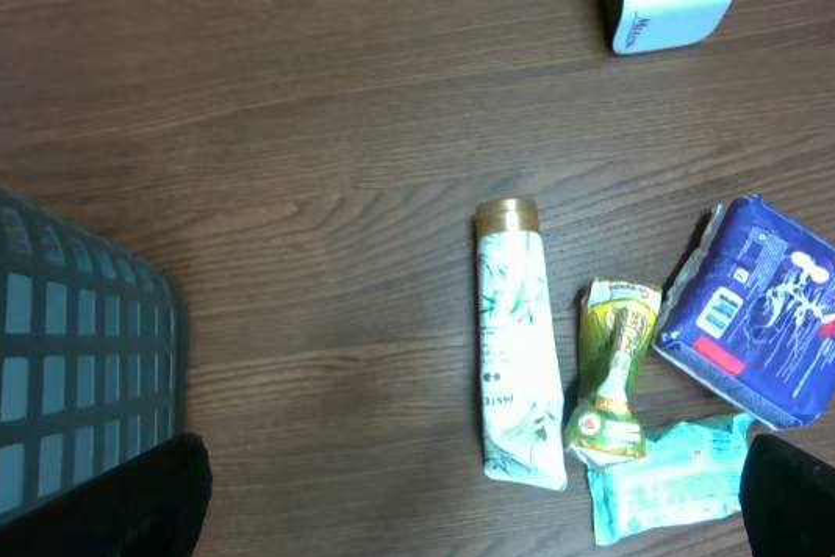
Q: is the purple packet more right than the gripper fingers
(yes/no)
A: yes
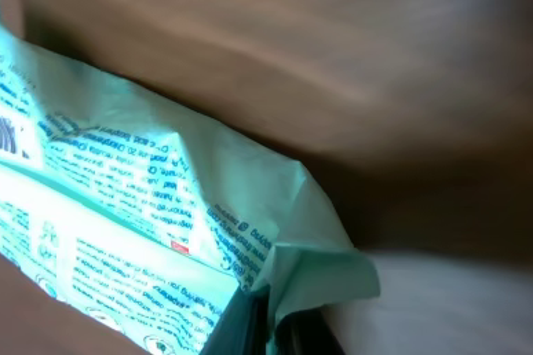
Q: is the packet at pixel [153, 216] more right than the gripper fingers
(yes/no)
A: no
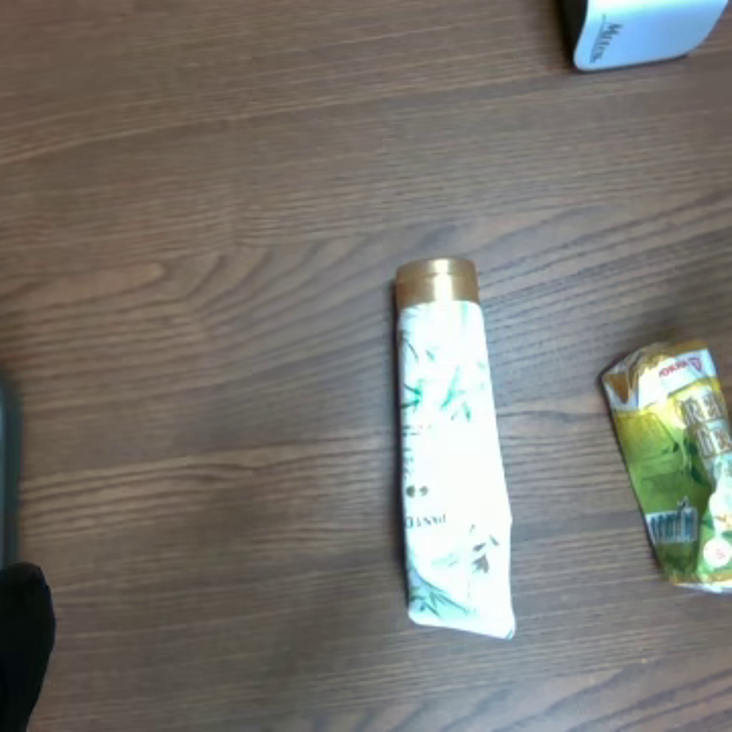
Q: is the packet at pixel [714, 541] more right than the gripper fingers
(yes/no)
A: yes
